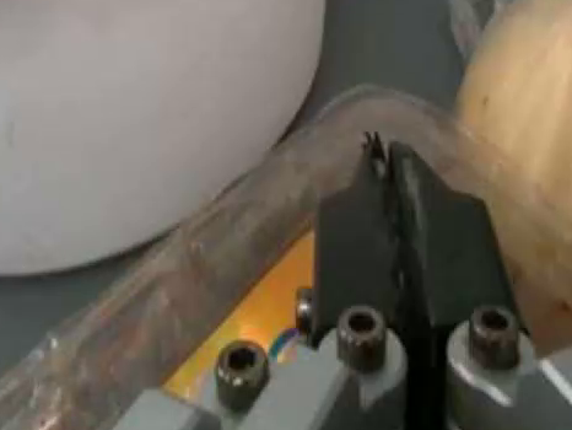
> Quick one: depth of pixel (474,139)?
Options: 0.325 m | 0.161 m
0.161 m
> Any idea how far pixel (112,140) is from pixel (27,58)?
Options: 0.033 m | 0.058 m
0.033 m
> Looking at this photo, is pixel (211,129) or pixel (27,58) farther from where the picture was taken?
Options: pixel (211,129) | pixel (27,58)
pixel (211,129)
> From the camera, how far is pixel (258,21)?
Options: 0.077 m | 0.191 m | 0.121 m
0.191 m
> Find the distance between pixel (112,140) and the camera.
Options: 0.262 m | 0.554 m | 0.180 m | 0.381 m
0.180 m
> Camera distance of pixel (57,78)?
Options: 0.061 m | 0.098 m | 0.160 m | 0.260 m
0.160 m
